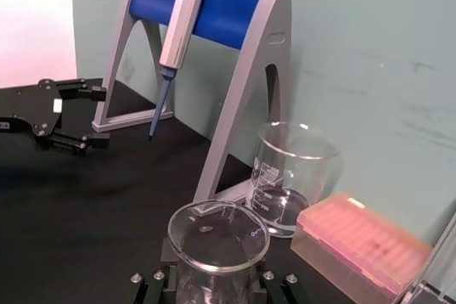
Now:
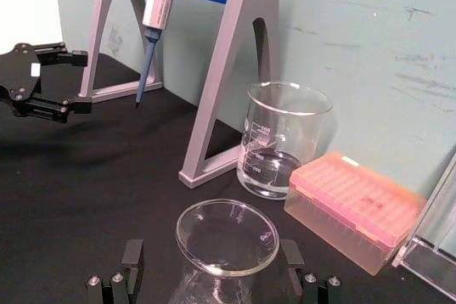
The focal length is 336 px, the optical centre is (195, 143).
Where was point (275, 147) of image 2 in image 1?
[282, 183]
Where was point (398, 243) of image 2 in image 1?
[404, 289]
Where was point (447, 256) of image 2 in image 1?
out of view
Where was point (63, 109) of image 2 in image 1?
[82, 145]
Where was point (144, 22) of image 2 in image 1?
[161, 61]
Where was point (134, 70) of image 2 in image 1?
[146, 98]
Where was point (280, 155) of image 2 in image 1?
[288, 193]
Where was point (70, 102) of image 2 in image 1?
[89, 138]
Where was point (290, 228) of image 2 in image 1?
[297, 267]
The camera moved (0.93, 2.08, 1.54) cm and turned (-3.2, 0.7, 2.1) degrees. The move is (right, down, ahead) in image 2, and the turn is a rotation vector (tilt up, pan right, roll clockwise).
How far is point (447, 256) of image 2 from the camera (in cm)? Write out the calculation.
Match in image 1: out of view, so can't triangulate
Estimated depth ≈ 33.5 cm
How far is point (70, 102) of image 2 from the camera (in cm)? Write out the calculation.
Match in image 1: (89, 138)
Lens distortion: small
Without the rotation = (89, 138) rotated by (3.2, -0.7, -2.1) degrees = (84, 123)
Shift in y = 123 - 102 = 21 px
Pixels from centre = 123 - 143 = -20 px
Depth = (focal length × move down - pixels from centre × move ahead) / shift = (336 × 2.08 - (-20) × 1.54) / 21 = (698.88 - (-30.8)) / 21 = 729.68 / 21 = 34.7 cm
